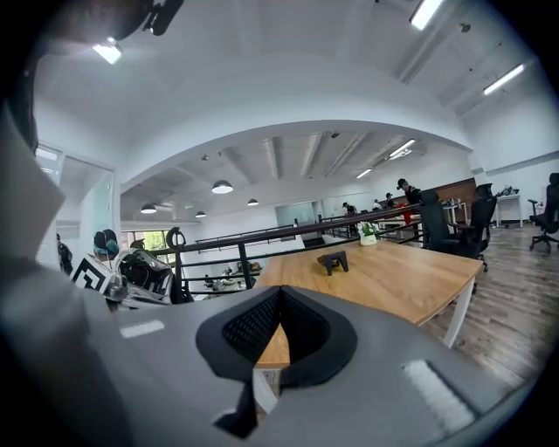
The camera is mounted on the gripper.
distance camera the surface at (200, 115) Seen from the camera, the surface at (200, 115) lies at a depth of 4.2 ft.
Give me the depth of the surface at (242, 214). The estimated depth of the surface at (242, 214) from the camera is 20.2 ft.
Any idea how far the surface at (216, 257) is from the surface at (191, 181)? The 3D distance between the surface at (216, 257) and the surface at (191, 181) comes to 11.8 ft.
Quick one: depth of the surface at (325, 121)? In this image, the depth of the surface at (325, 121) is roughly 4.2 ft.
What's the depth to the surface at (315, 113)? The surface at (315, 113) is at a depth of 4.2 ft.
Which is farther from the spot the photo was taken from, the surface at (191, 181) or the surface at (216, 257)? Of the surface at (191, 181) and the surface at (216, 257), the one farther from the camera is the surface at (216, 257).
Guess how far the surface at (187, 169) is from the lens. Relative to the camera, the surface at (187, 169) sits at a depth of 12.3 ft.
